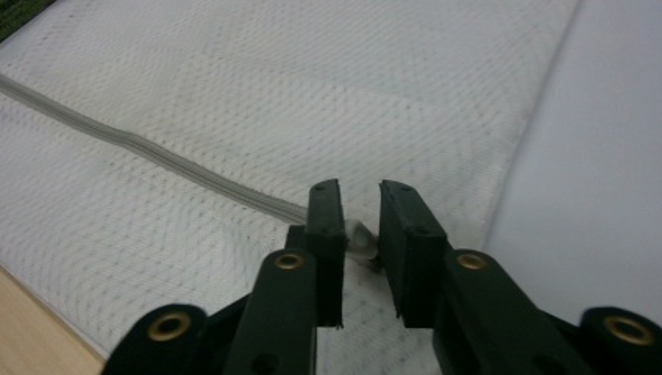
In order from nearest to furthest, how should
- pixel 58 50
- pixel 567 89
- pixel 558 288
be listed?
1. pixel 558 288
2. pixel 567 89
3. pixel 58 50

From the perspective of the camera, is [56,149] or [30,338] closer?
[30,338]

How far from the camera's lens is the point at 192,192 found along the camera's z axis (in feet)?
0.607

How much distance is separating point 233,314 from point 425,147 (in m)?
0.133

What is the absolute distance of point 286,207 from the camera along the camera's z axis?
16.9 centimetres

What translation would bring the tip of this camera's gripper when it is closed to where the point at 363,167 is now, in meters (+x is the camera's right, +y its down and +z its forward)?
(0.008, -0.019, 0.061)

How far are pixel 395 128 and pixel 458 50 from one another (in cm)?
6.3

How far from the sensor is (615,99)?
15.8 cm

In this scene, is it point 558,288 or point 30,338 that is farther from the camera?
point 30,338

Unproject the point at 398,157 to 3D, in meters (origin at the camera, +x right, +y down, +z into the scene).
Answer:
(0.035, -0.016, 0.172)

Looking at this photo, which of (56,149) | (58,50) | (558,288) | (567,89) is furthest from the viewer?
(58,50)

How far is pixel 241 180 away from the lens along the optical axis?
0.596ft

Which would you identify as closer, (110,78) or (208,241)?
(208,241)

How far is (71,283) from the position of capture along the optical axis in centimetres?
17.5

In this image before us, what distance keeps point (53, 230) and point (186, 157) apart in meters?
0.085

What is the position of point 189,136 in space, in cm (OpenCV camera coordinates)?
(-8.5, -3.1, 20.5)

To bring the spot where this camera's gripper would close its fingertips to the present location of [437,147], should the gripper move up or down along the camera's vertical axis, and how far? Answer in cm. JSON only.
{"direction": "up", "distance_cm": 2.8}

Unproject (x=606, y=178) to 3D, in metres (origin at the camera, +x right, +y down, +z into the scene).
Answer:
(0.118, -0.004, 0.144)

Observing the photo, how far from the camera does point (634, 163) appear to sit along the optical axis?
0.469 feet

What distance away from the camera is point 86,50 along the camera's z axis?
274 millimetres

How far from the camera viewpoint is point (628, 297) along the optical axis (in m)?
0.126

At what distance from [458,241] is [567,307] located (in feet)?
0.150

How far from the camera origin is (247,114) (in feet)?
0.672

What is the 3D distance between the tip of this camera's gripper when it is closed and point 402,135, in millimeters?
80

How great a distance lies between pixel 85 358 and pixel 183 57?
196 millimetres

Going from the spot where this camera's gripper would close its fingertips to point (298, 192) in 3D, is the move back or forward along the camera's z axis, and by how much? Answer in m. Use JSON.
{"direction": "forward", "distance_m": 0.060}

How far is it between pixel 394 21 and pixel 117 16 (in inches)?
9.42
